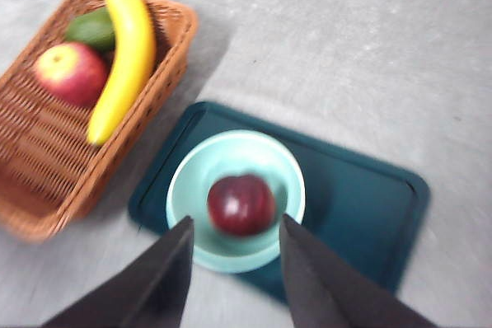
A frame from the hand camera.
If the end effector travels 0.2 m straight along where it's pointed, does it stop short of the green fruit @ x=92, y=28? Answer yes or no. Yes.
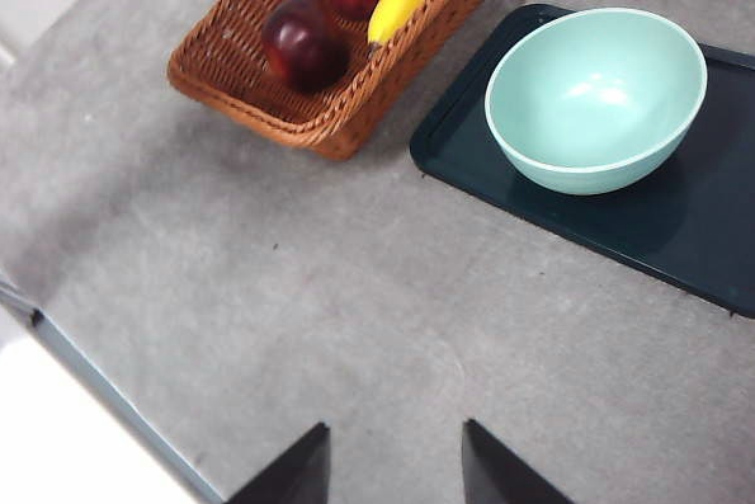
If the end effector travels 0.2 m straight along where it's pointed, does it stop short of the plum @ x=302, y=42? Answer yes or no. Yes.
